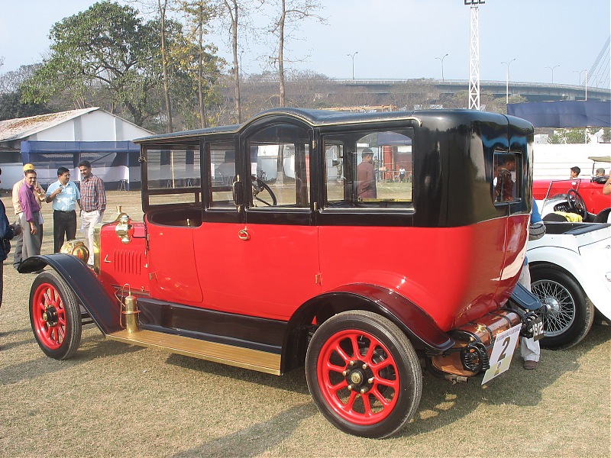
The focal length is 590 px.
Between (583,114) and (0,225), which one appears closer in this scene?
(0,225)

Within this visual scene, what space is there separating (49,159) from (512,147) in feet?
90.0

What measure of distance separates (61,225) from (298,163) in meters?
6.51

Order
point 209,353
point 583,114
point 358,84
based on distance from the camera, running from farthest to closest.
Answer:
point 358,84 > point 583,114 > point 209,353

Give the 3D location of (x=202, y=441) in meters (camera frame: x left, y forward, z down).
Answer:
(0.61, 3.49, 1.26)

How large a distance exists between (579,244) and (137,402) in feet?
12.9

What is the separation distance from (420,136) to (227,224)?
1562 millimetres

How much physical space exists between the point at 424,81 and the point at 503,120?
55.2 m

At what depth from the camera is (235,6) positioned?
15688 mm

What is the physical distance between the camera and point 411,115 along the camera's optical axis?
3412 millimetres

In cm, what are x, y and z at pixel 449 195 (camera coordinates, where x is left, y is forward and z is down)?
(-81, 333, -19)

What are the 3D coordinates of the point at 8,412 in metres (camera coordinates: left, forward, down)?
(2.00, 3.97, 1.24)

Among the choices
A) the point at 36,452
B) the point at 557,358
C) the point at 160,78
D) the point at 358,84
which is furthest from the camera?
the point at 358,84

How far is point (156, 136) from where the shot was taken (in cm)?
471

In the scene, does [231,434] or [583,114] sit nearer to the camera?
[231,434]

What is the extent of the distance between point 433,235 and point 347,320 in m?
0.71

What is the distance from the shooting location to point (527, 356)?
182 inches

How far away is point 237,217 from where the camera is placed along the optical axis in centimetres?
416

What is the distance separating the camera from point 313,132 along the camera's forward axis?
3754mm

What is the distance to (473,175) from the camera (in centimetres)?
343

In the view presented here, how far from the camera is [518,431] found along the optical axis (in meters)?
3.54

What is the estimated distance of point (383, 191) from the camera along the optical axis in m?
3.88
